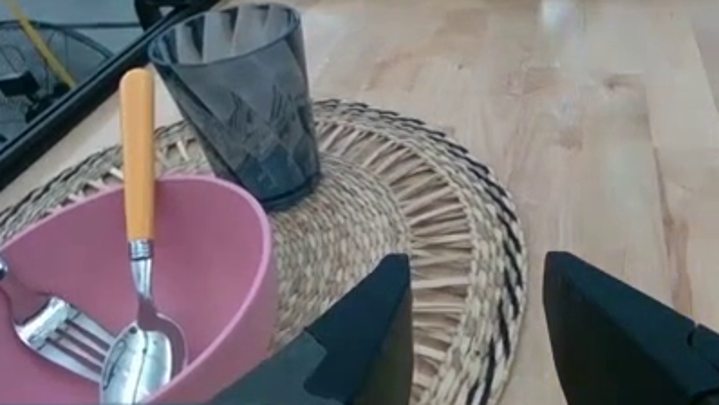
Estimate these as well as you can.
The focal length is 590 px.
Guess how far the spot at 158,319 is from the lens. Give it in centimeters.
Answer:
30.0 centimetres
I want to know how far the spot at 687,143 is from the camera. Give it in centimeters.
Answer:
37.5 centimetres
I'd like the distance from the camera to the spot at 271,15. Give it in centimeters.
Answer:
37.5 centimetres
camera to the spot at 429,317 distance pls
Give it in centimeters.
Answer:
30.8 centimetres
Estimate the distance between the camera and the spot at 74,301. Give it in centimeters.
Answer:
31.9 centimetres
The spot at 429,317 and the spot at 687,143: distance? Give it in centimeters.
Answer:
22.1 centimetres
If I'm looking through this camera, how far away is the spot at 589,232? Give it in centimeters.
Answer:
33.6 centimetres
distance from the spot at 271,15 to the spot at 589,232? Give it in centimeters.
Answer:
23.9 centimetres
